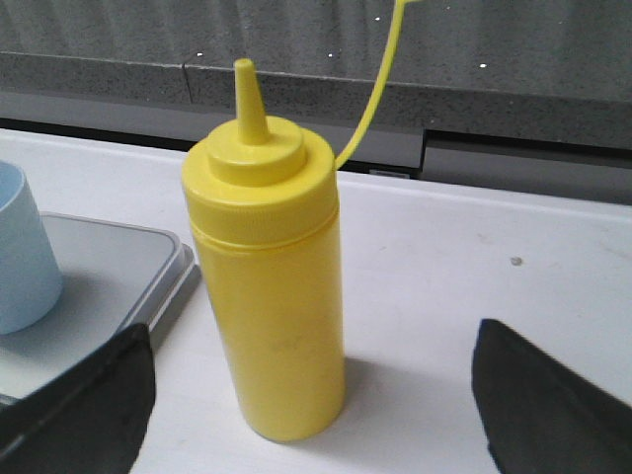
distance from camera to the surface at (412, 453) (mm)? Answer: 260 mm.
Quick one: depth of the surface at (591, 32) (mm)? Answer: 477 mm.
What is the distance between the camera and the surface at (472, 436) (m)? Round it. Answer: 0.27 m.
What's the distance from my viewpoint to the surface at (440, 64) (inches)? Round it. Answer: 17 in.
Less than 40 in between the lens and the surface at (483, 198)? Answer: Yes.
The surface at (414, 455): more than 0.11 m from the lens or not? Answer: Yes.
